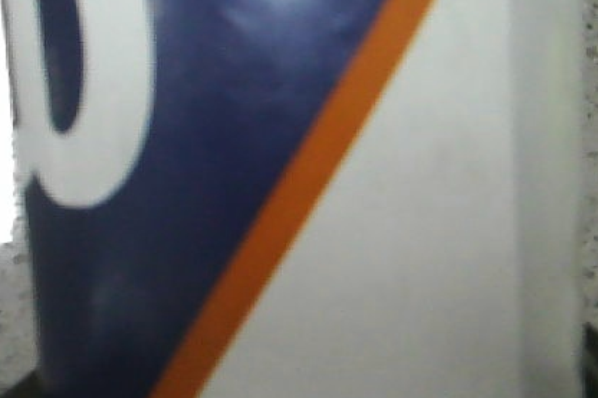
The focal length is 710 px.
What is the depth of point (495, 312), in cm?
6.3
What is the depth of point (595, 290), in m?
0.19
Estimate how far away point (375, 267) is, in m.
0.06
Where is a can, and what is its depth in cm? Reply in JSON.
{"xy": [293, 42], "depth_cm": 5.8}
